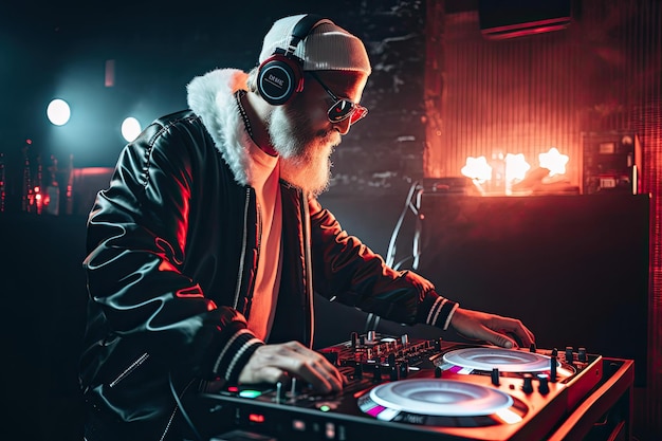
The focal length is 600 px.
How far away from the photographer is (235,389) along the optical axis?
3.17 ft

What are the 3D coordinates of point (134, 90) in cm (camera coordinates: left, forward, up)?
(128, 391, 85)

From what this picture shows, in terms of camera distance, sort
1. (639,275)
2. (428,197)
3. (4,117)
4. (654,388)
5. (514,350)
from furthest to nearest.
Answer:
(4,117) → (654,388) → (428,197) → (639,275) → (514,350)

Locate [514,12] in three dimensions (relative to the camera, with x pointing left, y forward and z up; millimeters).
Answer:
(-870, 2848, 988)

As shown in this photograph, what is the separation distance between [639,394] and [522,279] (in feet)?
3.72

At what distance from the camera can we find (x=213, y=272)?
1.38 meters

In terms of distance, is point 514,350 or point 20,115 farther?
point 20,115

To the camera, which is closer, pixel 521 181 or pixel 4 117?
pixel 521 181

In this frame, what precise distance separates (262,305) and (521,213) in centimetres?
112

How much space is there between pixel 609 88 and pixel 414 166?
1065 millimetres

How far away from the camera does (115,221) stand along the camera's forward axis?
1.22 metres

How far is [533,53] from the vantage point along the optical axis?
10.6 feet

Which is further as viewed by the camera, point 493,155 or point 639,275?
point 493,155

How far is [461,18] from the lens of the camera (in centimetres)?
338

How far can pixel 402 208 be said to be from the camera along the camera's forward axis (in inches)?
107

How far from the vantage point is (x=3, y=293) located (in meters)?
2.17

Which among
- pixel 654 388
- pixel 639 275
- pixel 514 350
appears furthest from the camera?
pixel 654 388

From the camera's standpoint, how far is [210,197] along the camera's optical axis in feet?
4.68

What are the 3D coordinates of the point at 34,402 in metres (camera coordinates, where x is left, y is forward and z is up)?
(1.10, 2.22, -0.67)

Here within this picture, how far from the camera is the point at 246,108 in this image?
159cm

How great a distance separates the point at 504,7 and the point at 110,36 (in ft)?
8.44

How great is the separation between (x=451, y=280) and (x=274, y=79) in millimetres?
1231

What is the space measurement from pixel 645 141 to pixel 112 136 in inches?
123
